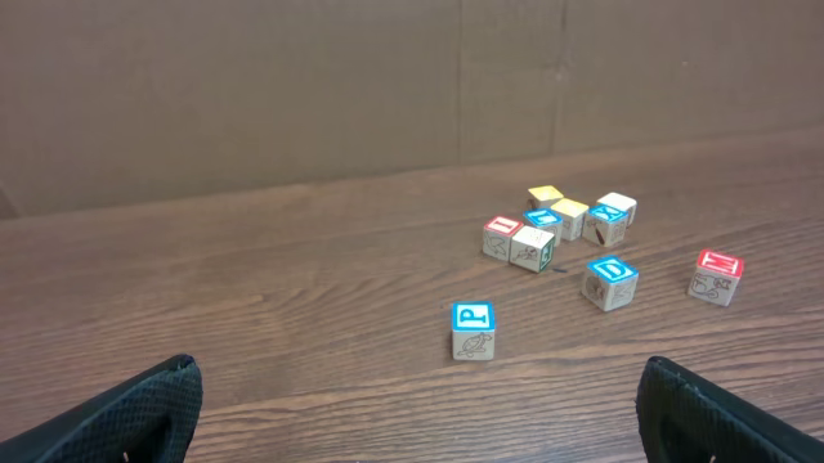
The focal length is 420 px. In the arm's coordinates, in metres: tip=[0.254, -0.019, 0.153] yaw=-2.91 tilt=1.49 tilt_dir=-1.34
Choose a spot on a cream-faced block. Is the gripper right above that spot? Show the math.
Cream-faced block: pixel (614, 216)
Spot straight below the gripper: below the picture
Offset right in the picture: about 0.194 m
Offset up in the picture: about 0.299 m
Picture right, in the arm's axes = (cos(yaw), sin(yaw)) = (cos(-2.91), sin(-2.91)) = (-0.973, -0.230)
Picture up, in the arm's axes = (-sin(yaw), cos(yaw)) = (0.230, -0.973)
Move = offset right * picture right + offset up * picture up = 0.194 * (-0.973, -0.230) + 0.299 * (0.230, -0.973) = (-0.120, -0.336) m
Goal = tip + move = (0.254, -0.019) + (-0.120, -0.336) = (0.134, -0.355) m
Length of the move = sqrt((-0.120)^2 + (-0.336)^2) = 0.357 m
Lined up (within 0.02 m)? 0.357 >= 0.02, so no
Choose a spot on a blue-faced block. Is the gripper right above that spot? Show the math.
Blue-faced block: pixel (473, 329)
Spot straight below the gripper: below the picture
Offset right in the picture: about 0.036 m
Offset up in the picture: about 0.154 m
Picture right, in the arm's axes = (cos(yaw), sin(yaw)) = (cos(-2.91), sin(-2.91)) = (-0.973, -0.230)
Picture up, in the arm's axes = (-sin(yaw), cos(yaw)) = (0.230, -0.973)
Move = offset right * picture right + offset up * picture up = 0.036 * (-0.973, -0.230) + 0.154 * (0.230, -0.973) = (0.000, -0.158) m
Goal = tip + move = (0.254, -0.019) + (0.000, -0.158) = (0.254, -0.177) m
Length of the move = sqrt(0.000^2 + (-0.158)^2) = 0.158 m
Lined up (within 0.02 m)? 0.158 >= 0.02, so no
